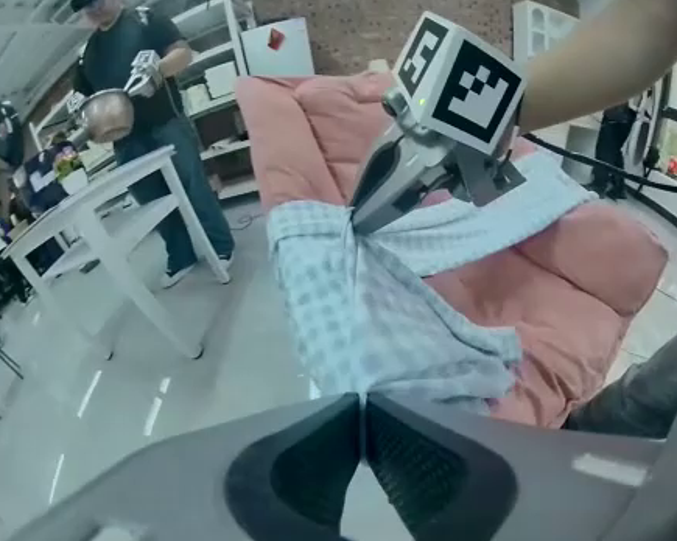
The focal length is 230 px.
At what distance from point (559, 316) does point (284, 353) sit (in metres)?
0.89

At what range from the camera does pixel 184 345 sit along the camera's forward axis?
0.89 meters

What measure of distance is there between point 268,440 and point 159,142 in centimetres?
139.5

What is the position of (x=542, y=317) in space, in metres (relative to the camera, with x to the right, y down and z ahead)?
(0.395, 0.091, 0.357)

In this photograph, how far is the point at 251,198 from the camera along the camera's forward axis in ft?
7.98

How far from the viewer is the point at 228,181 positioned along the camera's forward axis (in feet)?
8.31

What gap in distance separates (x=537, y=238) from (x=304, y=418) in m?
0.56

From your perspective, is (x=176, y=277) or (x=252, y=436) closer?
(x=252, y=436)

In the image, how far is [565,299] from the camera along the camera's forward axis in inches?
13.49

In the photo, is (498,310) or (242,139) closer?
(498,310)

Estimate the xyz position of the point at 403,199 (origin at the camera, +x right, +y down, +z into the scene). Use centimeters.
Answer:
(5.6, -6.2, 19.3)

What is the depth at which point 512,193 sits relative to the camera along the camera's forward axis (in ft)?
1.39

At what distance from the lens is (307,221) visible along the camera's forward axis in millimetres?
320

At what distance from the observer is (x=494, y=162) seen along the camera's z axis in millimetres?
156

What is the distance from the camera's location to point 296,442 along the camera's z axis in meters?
0.06

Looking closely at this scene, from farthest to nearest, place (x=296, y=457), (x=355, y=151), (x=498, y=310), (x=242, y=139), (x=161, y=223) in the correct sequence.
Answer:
(x=242, y=139)
(x=161, y=223)
(x=355, y=151)
(x=498, y=310)
(x=296, y=457)

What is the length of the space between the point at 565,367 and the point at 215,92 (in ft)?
8.72
